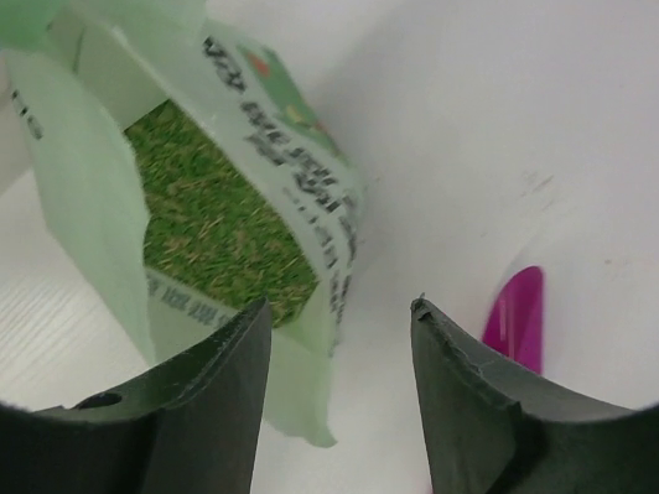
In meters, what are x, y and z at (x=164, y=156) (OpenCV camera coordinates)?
(-0.097, -0.053, 0.287)

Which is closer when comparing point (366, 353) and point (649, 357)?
point (366, 353)

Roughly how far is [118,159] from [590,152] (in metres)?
0.43

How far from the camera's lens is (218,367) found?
0.09m

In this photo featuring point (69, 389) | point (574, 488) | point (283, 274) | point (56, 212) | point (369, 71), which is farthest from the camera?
point (369, 71)

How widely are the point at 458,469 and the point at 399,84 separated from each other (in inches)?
15.19

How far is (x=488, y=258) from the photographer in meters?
0.42

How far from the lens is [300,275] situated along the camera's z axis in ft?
0.94

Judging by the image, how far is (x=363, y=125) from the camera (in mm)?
417

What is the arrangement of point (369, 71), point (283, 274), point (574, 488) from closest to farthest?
point (574, 488), point (283, 274), point (369, 71)

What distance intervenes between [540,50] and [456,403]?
44.7 cm

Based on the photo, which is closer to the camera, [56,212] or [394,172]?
[56,212]

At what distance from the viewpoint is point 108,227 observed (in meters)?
0.16

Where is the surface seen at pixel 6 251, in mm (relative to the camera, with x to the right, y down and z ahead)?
(-248, 4, 378)

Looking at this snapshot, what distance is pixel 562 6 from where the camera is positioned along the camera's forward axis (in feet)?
1.47

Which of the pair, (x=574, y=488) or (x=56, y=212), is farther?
(x=56, y=212)

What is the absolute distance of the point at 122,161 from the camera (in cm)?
14.5

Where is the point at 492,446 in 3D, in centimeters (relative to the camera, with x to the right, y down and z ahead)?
(2.3, 2.8, 6.6)

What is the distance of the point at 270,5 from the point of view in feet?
1.37

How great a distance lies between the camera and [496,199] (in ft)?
1.39

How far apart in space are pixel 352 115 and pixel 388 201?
0.08 metres

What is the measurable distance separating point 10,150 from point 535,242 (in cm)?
44.1

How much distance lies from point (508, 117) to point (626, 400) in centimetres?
27.8
